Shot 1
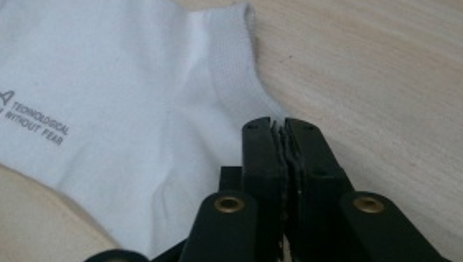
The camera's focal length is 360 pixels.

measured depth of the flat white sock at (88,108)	4.8 inches
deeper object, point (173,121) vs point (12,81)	point (12,81)
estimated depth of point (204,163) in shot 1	3.9 inches
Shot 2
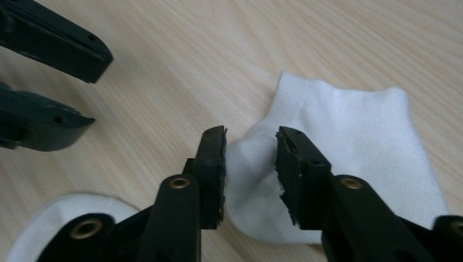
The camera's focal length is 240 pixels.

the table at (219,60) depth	6.1 inches
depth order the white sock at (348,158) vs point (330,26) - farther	point (330,26)
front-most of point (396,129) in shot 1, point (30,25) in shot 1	point (396,129) in shot 1
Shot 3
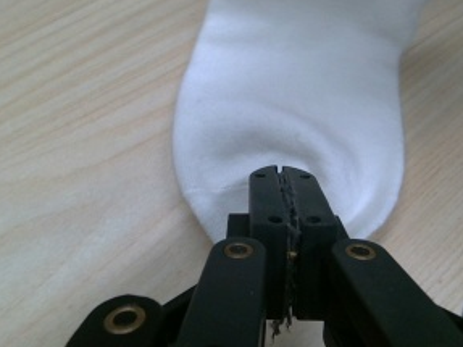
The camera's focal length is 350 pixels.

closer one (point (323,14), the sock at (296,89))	the sock at (296,89)
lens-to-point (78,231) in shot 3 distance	4.4 inches
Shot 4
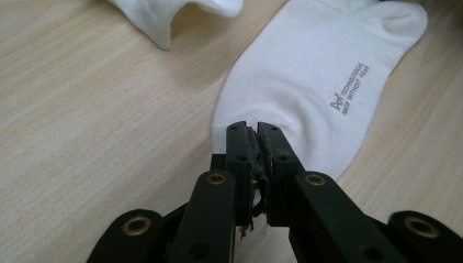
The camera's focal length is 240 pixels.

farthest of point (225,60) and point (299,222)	point (225,60)
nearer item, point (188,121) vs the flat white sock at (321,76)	point (188,121)
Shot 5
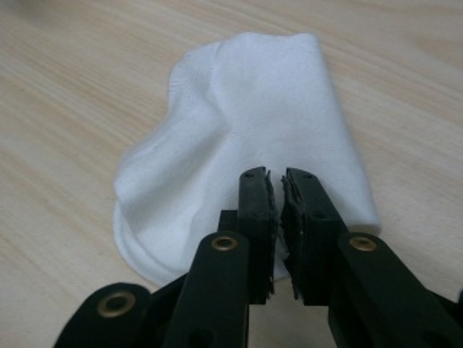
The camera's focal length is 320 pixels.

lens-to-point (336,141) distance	3.7 inches
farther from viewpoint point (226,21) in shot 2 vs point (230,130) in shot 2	point (226,21) in shot 2
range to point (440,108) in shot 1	4.4 inches
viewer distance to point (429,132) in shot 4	5.6 inches
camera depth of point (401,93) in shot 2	4.9 inches
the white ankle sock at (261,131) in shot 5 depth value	3.9 inches
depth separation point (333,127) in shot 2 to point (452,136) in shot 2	0.8 inches
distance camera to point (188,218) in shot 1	3.7 inches
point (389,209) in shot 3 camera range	4.3 inches
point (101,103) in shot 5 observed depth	5.8 inches
